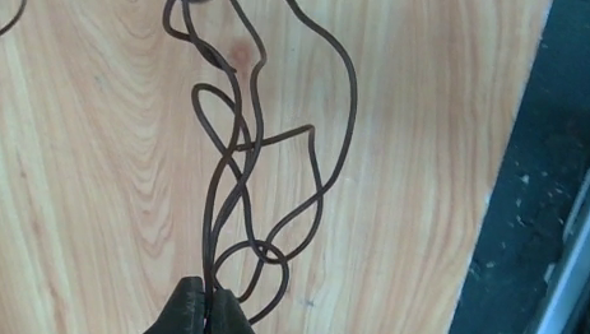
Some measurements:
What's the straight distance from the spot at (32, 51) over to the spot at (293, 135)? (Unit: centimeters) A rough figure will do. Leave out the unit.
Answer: 14
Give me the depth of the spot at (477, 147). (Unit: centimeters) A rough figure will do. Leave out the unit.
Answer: 24
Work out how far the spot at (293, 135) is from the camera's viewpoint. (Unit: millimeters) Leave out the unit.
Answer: 261
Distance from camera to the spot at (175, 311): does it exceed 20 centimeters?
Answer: no
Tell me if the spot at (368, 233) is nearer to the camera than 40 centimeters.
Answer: yes
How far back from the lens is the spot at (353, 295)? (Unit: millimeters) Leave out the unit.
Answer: 296
